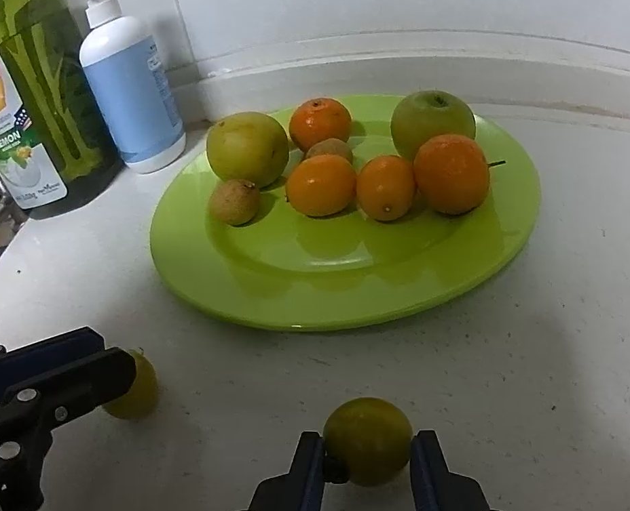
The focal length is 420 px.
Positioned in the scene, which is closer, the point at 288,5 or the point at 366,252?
the point at 366,252

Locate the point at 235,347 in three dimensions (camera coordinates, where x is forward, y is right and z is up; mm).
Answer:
(182, -36, -40)

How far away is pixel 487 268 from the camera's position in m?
0.16

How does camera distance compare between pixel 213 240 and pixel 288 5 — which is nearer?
pixel 213 240

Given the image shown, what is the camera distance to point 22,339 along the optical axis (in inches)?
8.77

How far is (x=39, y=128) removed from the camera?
0.889 ft

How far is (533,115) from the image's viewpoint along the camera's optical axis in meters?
0.30

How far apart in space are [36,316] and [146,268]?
91 millimetres

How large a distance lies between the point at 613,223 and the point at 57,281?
1.173 ft

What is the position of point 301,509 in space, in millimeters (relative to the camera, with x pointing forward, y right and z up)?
(74, -4, -51)

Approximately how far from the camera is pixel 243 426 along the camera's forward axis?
152 millimetres

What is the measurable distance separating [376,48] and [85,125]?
9.74 inches

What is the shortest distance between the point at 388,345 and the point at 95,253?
215 mm

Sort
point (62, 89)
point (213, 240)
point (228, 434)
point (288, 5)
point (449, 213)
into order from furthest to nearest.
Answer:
point (288, 5), point (62, 89), point (213, 240), point (449, 213), point (228, 434)

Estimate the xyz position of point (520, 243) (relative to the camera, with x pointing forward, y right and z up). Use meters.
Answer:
(0.168, 0.089, 0.008)

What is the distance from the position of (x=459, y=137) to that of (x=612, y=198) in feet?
0.38

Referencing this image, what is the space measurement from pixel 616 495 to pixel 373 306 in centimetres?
11.8

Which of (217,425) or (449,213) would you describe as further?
(449,213)

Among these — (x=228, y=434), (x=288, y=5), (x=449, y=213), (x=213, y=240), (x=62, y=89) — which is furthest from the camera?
(x=288, y=5)

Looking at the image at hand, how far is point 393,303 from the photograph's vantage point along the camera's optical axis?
0.519 ft

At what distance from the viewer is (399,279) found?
17.3 centimetres

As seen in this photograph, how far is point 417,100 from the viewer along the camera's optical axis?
8.76 inches

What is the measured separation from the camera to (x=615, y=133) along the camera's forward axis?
0.27 meters
